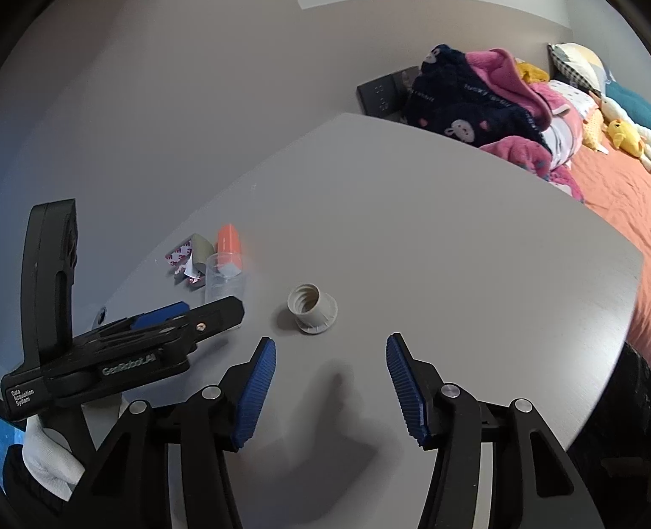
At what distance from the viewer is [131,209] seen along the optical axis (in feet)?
1.04

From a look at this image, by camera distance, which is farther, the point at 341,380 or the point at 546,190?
the point at 546,190

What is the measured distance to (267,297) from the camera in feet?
0.72

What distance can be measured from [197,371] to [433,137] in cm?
36.7

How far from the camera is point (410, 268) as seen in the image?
0.614ft

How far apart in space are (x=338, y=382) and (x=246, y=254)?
0.17 m

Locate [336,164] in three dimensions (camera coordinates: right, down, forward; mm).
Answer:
(13, -125, 309)

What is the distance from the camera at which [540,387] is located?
0.10m

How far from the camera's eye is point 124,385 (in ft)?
0.27

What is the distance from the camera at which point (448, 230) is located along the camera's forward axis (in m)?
0.19

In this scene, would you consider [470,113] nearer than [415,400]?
No

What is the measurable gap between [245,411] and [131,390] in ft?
0.85

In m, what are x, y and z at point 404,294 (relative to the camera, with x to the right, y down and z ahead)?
(0.055, 0.021, 0.176)

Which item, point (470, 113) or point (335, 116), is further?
point (335, 116)

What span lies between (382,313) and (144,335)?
146 millimetres

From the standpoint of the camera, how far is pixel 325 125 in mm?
403

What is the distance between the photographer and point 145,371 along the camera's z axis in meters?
0.09
